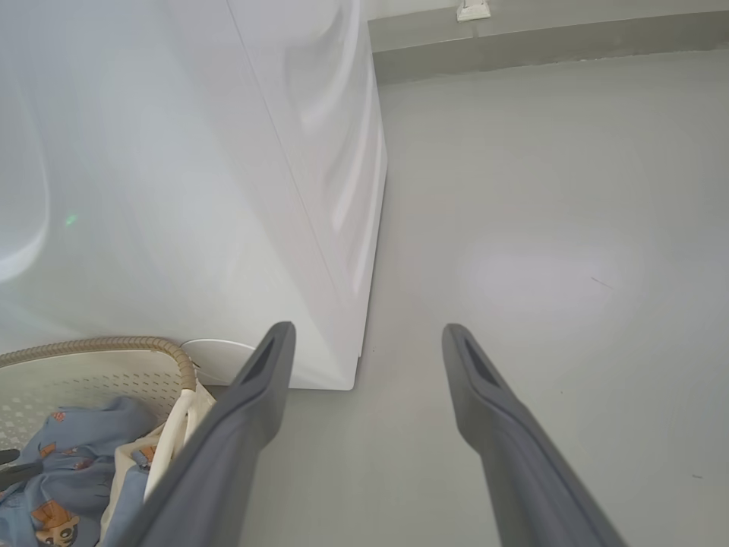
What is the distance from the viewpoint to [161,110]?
0.555 feet

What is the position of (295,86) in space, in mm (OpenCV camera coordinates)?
(-47, -125, 258)

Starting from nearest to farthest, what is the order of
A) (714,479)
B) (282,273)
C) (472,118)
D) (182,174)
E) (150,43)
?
(150,43), (182,174), (282,273), (714,479), (472,118)

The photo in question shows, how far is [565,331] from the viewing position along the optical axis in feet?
1.370

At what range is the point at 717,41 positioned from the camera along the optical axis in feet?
2.474

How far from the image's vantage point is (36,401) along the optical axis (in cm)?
38.4

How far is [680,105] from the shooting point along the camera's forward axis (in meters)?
0.658

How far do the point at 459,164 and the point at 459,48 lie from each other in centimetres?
36.0

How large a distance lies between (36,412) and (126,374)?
0.441ft

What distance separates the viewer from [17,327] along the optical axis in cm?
35.6

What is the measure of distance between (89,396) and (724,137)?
37.50 inches

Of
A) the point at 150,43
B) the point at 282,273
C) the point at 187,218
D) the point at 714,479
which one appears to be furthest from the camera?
the point at 714,479

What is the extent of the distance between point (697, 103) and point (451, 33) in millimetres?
503

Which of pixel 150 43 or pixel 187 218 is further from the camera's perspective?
pixel 187 218

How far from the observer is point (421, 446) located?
36.1cm

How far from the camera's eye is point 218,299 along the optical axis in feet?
0.915

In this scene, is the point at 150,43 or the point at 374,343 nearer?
the point at 150,43

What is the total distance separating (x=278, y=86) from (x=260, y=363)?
0.198m

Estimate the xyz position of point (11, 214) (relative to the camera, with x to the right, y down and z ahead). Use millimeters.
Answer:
(-254, -43, 258)

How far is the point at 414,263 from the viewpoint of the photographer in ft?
1.729

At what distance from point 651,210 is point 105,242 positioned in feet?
2.052

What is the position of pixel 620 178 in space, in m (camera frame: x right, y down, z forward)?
(0.379, -0.140, 0.564)

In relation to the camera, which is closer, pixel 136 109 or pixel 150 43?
pixel 150 43
